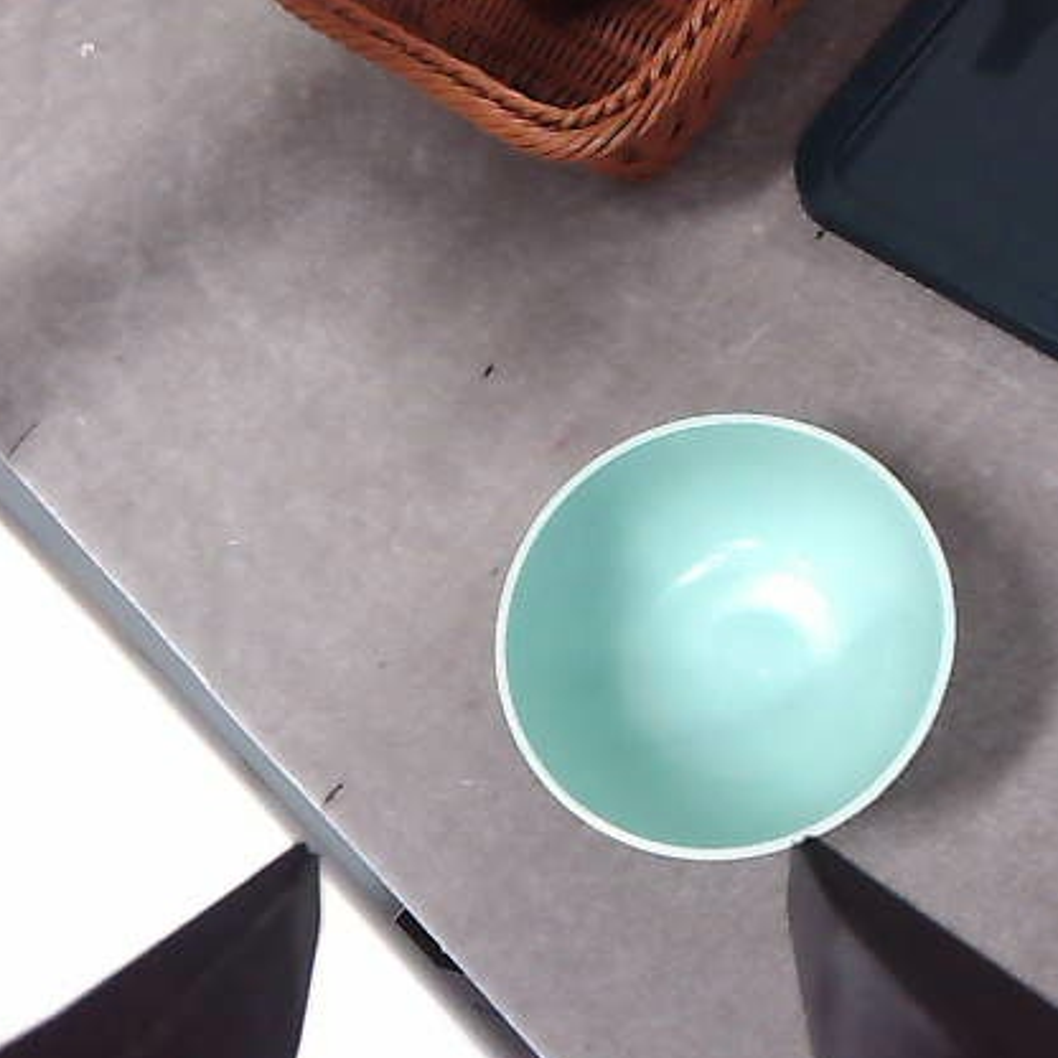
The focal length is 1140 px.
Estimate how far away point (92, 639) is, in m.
0.44
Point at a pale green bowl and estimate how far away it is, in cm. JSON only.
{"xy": [723, 632], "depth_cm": 35.0}
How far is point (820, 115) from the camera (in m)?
0.39
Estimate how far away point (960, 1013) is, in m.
0.09
